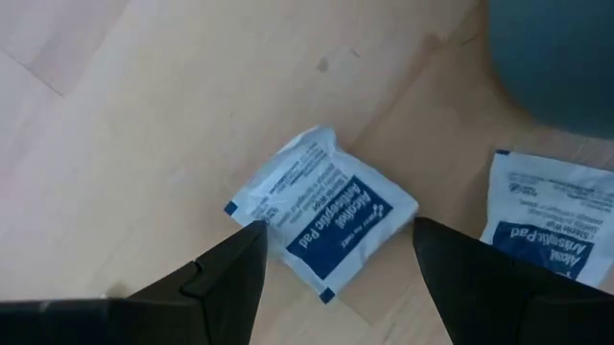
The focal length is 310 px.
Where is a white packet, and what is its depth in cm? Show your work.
Pixel: (333, 209)
Opposite edges: (270, 160), (372, 253)
Apparent size = √((372 - 270)² + (253 - 160)²) = 138 px
Actual size ≈ 4.7 cm
Depth = focal length · actual size / apparent size = 310 · 4.7 / 138 = 10.6 cm
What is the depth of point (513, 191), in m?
0.10
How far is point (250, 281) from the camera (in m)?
0.09
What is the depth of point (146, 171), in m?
0.11
